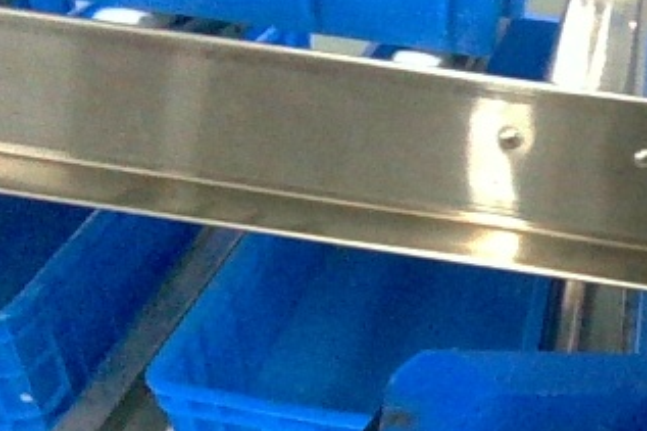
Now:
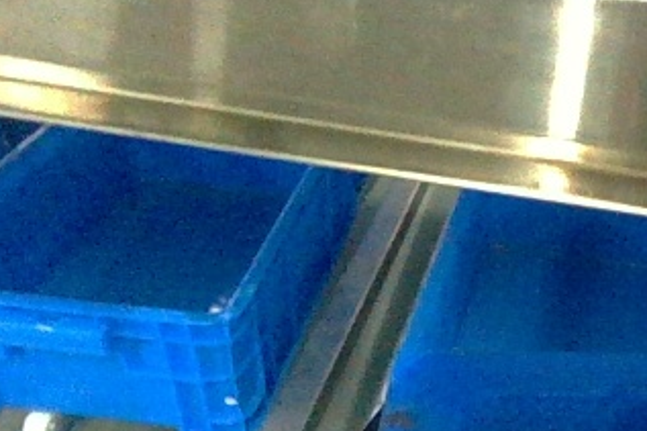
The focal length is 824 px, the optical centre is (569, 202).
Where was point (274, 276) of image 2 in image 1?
[77, 278]
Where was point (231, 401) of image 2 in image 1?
[27, 397]
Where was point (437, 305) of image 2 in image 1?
[220, 306]
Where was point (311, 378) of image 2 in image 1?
[120, 376]
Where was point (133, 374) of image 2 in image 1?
out of view
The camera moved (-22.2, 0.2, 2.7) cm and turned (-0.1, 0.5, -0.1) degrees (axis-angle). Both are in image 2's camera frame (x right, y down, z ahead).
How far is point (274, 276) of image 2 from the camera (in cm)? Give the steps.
In image 1: (77, 278)
Lens distortion: small
With the camera's turn undone = (77, 278) rotated by (0.1, -0.5, 0.1) degrees = (67, 276)
Disparity in x = 67 - 274 = -207 px
Pixels from centre = 67 - 569 = -502 px
Depth = (focal length * move right - pixels from centre * move ahead) / disparity = (824 * (-22.2) - (-502) * 2.7) / (-207) = (-18292.8 - (-1355.4)) / (-207) = -16937.4 / (-207) = 81.8 cm
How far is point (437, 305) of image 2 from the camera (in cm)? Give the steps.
In image 1: (220, 306)
Lens distortion: small
With the camera's turn undone = (220, 306) rotated by (0.1, -0.5, 0.1) degrees = (211, 304)
Disparity in x = 211 - 437 = -226 px
Pixels from centre = 211 - 569 = -358 px
Depth = (focal length * move right - pixels from centre * move ahead) / disparity = (824 * (-22.2) - (-358) * 2.7) / (-226) = (-18292.8 - (-966.6)) / (-226) = -17326.2 / (-226) = 76.7 cm
